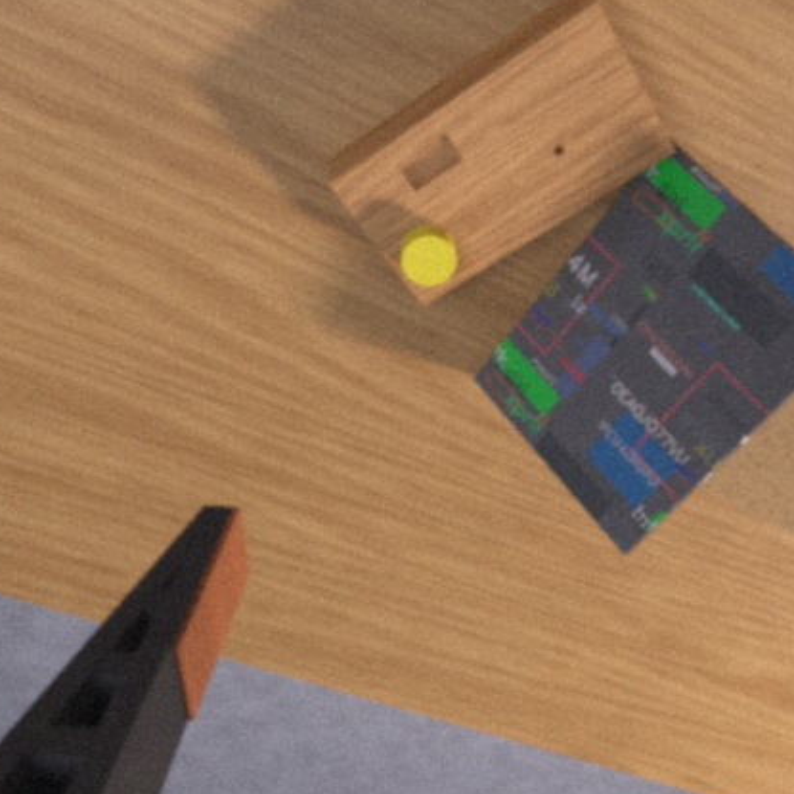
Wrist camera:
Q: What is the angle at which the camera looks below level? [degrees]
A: 56
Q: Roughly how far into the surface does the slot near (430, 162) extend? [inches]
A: 0.2
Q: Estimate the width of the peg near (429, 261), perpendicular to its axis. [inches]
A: 0.9
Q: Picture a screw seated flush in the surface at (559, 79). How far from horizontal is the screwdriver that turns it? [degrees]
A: 90
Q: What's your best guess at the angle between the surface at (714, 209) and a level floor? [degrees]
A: 48
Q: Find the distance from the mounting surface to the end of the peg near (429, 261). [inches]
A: 0.5
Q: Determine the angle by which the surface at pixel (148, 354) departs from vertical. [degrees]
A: 90
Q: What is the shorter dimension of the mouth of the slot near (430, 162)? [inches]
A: 0.5
